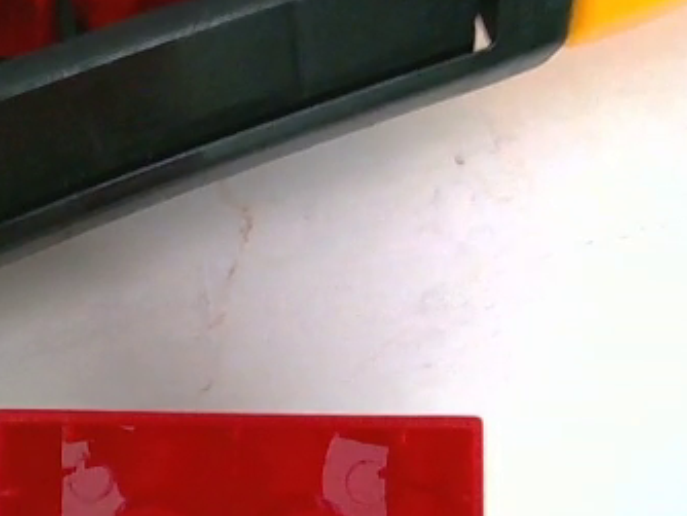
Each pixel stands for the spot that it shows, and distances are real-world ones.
**Give me the direct distance from the spot at pixel (44, 75) to the spot at pixel (381, 364). No need to be exact.**
~81 mm

**Let me know the depth of the spot at pixel (186, 214). No need to be exact.**
~148 mm

**What depth does the camera see the spot at pixel (651, 356) at? No need to be exact.**
~165 mm

**Check whether the distance from the camera to the spot at pixel (428, 364) is below 100 mm. Write 1 for yes and 0 for no.**
0

**From this vantage point, how far off is the spot at pixel (44, 75)? No need to be exact.**
~101 mm

**I'm trying to tell which is farther from the camera, the spot at pixel (496, 15) or the spot at pixel (607, 266).**
the spot at pixel (607, 266)

**How far from the camera would you say the spot at pixel (381, 364) is? No need to be exact.**
~152 mm

